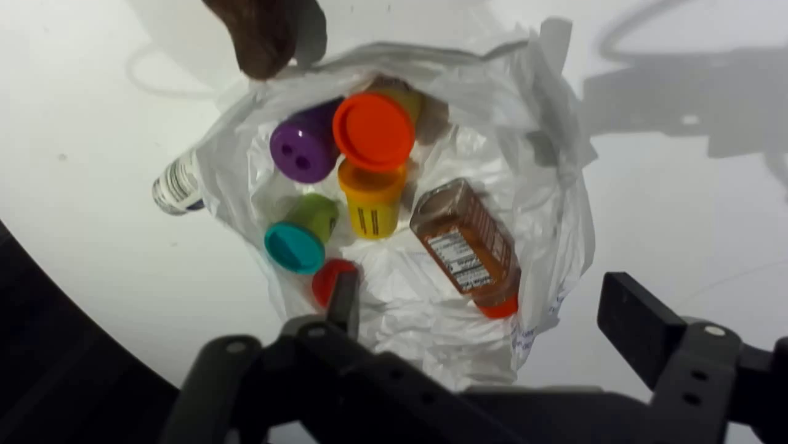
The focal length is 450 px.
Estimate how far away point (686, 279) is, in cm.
34.1
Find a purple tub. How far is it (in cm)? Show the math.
Location: (303, 151)
Endpoints: (301, 182), (306, 109)
Apparent size = sqrt((306 - 301)**2 + (182 - 109)**2) = 73 px
Physical size ~ 5.0 cm
Depth = focal length * physical size / apparent size = 450 * 5.0 / 73 = 30.8 cm
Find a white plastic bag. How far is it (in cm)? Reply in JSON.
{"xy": [542, 111], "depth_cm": 26.3}
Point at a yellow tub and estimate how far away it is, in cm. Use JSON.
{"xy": [373, 213], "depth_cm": 33.4}
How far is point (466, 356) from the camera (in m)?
0.38
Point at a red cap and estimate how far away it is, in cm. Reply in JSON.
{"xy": [498, 308], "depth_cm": 35.6}
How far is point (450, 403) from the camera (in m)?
0.08
